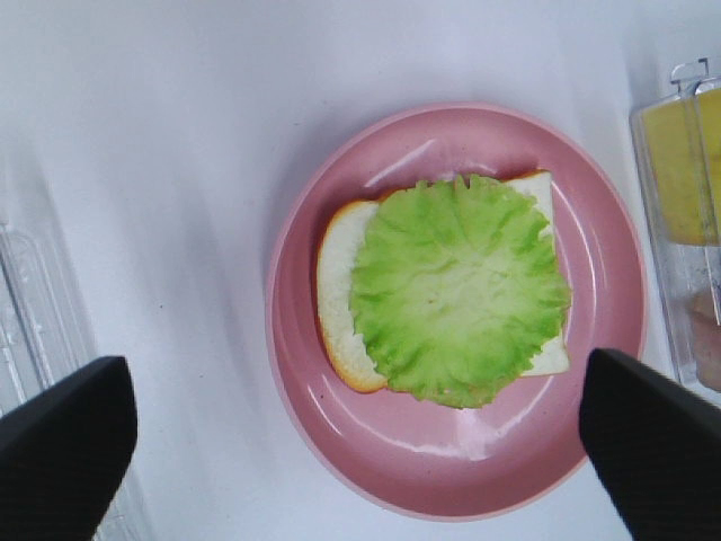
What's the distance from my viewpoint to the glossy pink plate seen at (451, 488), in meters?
0.294 meters
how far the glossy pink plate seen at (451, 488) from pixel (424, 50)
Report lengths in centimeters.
23.4 centimeters
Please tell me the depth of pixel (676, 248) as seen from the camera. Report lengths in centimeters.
32.9 centimeters
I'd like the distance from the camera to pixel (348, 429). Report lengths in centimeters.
28.8 centimeters
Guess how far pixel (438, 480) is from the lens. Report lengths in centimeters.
29.6 centimeters
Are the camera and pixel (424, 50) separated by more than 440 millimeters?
no
